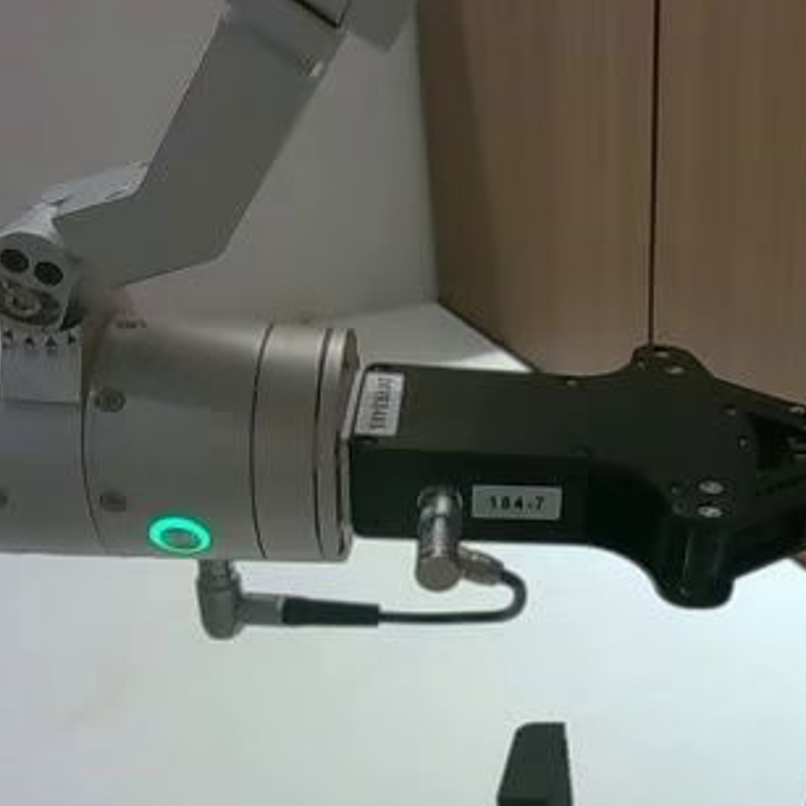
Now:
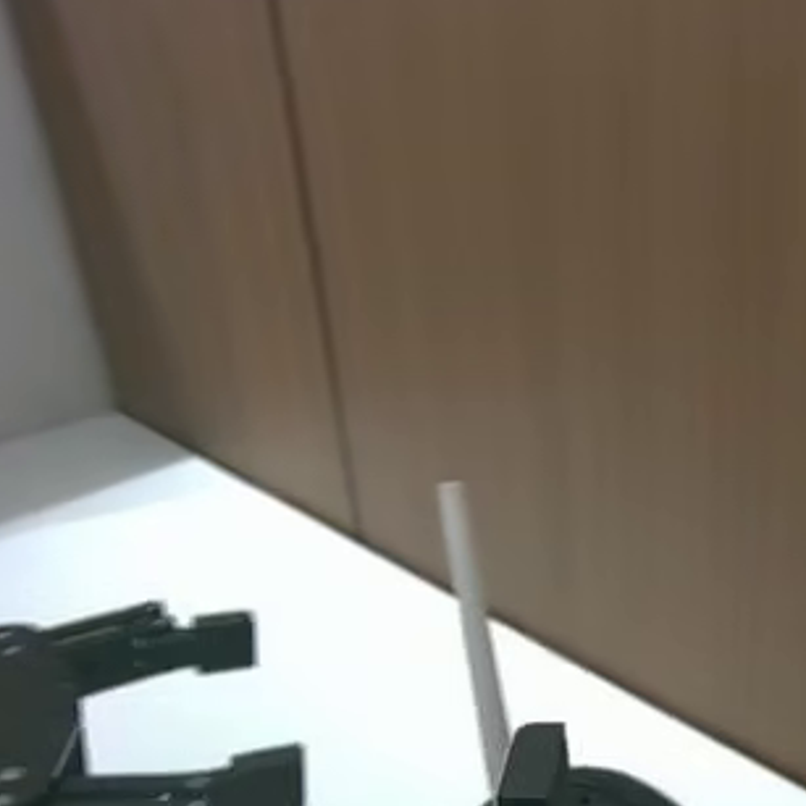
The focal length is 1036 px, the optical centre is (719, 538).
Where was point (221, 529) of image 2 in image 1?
hidden
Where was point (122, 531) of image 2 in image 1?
hidden
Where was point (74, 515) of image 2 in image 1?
hidden
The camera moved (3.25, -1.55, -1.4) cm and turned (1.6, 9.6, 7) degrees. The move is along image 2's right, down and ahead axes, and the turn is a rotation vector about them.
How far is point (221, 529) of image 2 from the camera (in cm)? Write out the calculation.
Same point in image 1: hidden, so can't triangulate
Estimated depth ≈ 69.3 cm
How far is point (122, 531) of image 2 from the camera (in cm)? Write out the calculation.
Same point in image 1: hidden, so can't triangulate
Estimated depth ≈ 68.6 cm
